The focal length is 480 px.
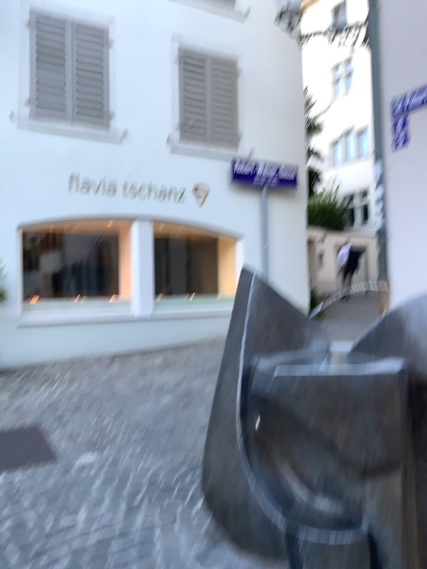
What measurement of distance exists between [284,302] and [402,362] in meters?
0.65

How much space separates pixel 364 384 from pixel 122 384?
310cm

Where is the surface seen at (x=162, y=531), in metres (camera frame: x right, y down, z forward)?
(-0.23, 1.18, 2.22)

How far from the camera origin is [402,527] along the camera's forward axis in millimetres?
1663

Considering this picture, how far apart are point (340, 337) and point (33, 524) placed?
1.75 m

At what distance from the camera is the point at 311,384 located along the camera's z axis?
5.97 ft

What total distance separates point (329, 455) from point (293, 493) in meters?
0.22

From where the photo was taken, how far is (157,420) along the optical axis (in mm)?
3631

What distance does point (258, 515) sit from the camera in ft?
6.24

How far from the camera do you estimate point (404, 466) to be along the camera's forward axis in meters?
1.68

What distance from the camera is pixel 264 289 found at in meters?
2.19

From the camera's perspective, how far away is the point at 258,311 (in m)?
2.12

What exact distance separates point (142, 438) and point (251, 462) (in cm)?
168

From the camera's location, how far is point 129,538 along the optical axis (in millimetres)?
2207

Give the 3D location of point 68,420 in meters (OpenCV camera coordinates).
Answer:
(-1.13, 1.11, 3.73)

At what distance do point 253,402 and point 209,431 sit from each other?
0.78ft

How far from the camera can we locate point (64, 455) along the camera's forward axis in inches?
125

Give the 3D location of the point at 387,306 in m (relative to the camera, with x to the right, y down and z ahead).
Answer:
(0.68, 0.11, 1.85)
